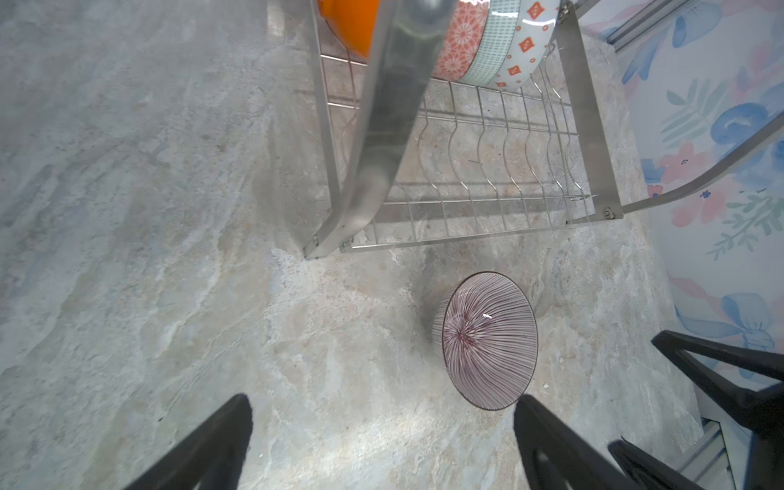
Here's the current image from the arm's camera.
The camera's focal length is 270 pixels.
Q1. Thinking about the orange bowl near (347, 25), would the blurred rack leg near (394, 106) need to go farther away from the camera or closer to the camera to end up in the same spot? Return JSON.
A1. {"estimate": "farther"}

Q2. hand right of the orange bowl near (347, 25)? Return JSON.
A2. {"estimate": true}

Q3. Picture-wise, is the blurred rack leg near (394, 106) up or down from the orange bowl near (347, 25)? Return JSON.
A3. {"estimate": "down"}

